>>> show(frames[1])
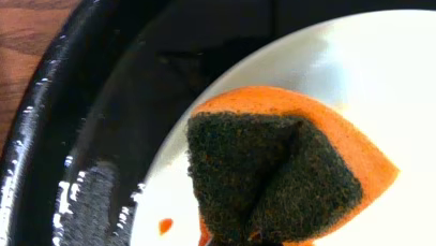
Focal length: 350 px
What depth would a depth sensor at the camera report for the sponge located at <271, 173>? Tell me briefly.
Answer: The sponge located at <271, 173> sits about 0.090 m away.
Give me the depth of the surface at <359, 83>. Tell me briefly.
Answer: The depth is 0.131 m.
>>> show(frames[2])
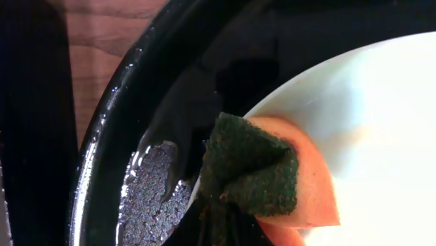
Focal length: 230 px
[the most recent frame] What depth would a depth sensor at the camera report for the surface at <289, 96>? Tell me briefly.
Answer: The depth is 0.099 m.
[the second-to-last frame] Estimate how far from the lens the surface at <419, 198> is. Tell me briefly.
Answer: It's about 0.136 m away.
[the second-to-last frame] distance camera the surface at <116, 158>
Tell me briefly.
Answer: That's 0.140 m.
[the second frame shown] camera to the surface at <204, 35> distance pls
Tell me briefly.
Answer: 0.095 m.
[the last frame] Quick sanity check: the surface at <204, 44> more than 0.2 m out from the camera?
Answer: no
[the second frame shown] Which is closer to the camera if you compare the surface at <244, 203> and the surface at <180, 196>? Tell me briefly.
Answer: That's the surface at <244, 203>.
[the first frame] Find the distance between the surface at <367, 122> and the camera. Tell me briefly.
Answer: The surface at <367, 122> sits about 0.134 m away.
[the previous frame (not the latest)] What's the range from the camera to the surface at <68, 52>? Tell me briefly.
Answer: I'd estimate 0.121 m.
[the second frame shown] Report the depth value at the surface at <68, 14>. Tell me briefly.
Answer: Somewhere near 0.108 m.
